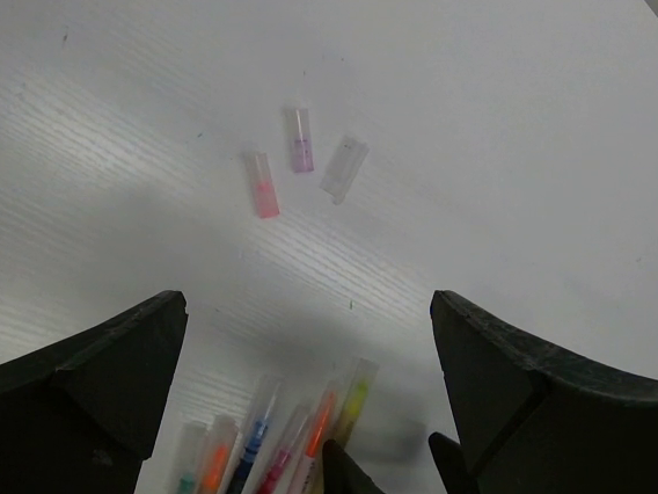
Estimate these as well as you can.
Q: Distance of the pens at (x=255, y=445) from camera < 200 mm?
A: No
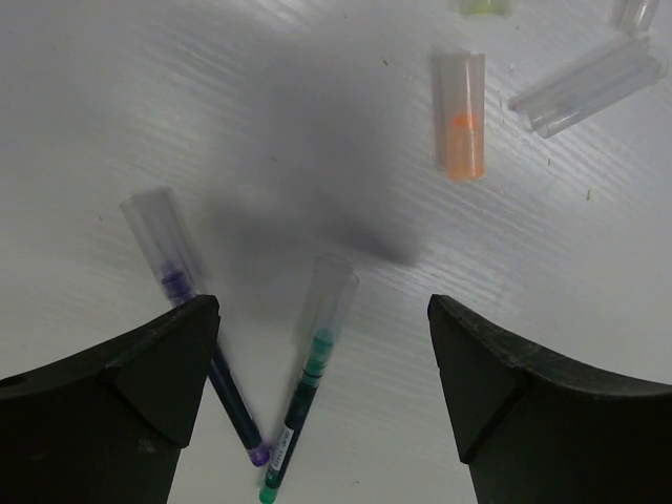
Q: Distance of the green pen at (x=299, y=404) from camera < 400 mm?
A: Yes
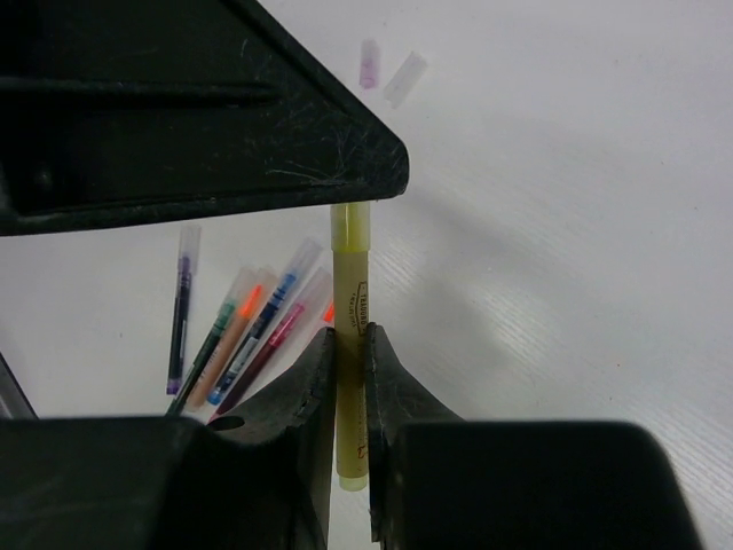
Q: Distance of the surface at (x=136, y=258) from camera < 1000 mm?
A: Yes
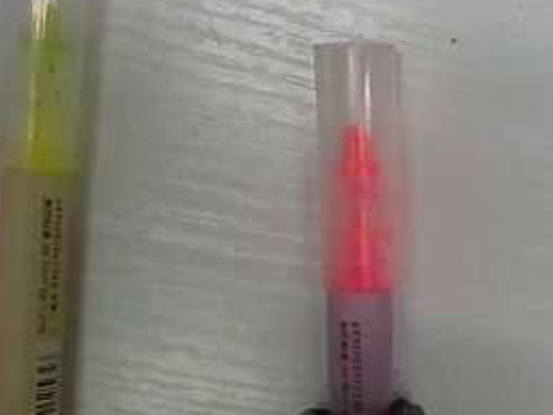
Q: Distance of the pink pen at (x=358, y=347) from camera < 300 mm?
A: Yes
